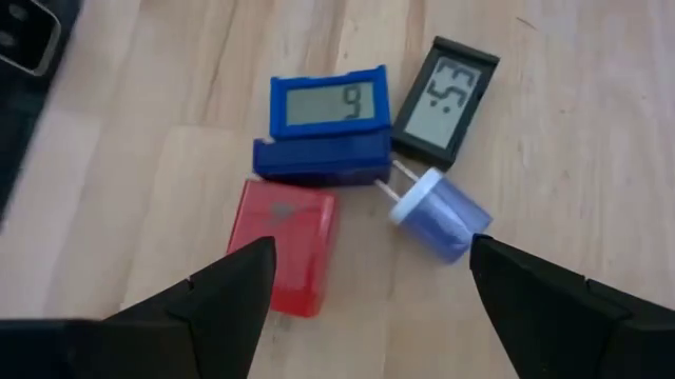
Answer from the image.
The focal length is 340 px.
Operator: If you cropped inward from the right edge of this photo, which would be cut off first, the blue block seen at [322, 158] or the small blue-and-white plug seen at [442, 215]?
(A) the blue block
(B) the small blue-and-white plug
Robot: (B) the small blue-and-white plug
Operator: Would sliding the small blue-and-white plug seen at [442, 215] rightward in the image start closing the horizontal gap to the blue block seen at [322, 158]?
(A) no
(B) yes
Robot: (A) no
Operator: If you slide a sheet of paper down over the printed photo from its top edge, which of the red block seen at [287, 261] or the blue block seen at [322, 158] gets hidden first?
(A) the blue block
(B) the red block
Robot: (A) the blue block
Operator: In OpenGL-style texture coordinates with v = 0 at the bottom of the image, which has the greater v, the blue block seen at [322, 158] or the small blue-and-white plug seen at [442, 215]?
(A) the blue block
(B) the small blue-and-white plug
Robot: (A) the blue block
